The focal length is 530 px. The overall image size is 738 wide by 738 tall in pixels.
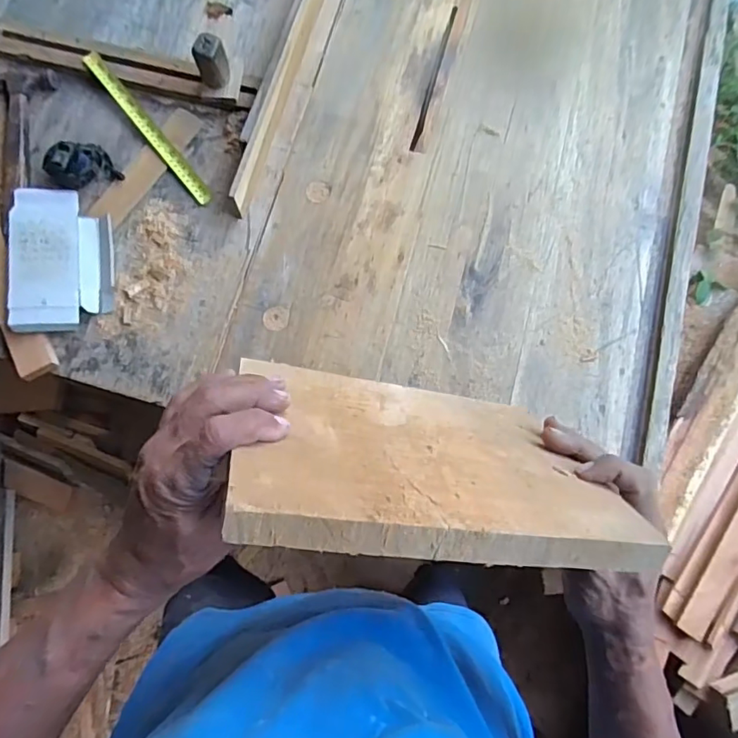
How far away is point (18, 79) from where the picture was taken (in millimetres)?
802

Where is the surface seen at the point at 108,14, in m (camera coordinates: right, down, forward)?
(-0.426, -0.578, 0.861)

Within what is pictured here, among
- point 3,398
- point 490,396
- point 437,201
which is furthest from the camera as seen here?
point 3,398

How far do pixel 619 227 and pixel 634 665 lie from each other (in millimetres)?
606

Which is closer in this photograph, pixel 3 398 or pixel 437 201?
pixel 437 201

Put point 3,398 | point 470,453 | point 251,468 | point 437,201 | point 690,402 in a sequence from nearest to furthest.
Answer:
point 251,468 → point 470,453 → point 437,201 → point 690,402 → point 3,398

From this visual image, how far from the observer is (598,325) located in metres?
0.72

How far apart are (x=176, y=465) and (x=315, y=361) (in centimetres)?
42.3

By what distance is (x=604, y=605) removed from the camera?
36.1 centimetres

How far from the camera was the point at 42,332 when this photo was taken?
69.4 centimetres

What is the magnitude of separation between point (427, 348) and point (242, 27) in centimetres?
61.4

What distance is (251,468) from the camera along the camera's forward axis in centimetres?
27.2

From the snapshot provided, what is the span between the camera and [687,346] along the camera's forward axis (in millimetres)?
977

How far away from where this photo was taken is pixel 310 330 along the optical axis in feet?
2.35

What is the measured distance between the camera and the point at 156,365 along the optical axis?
70.5 cm

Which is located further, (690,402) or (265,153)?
(690,402)

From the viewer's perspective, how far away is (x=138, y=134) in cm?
80.2

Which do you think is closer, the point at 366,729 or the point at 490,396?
the point at 366,729

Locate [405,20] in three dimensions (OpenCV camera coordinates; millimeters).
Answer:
(61, -572, 864)

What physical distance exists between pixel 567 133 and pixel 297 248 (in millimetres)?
453

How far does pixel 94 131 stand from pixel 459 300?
608 mm

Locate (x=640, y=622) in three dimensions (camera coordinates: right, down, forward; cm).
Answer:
(18.6, 17.4, 36.1)

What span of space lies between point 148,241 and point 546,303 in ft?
1.86
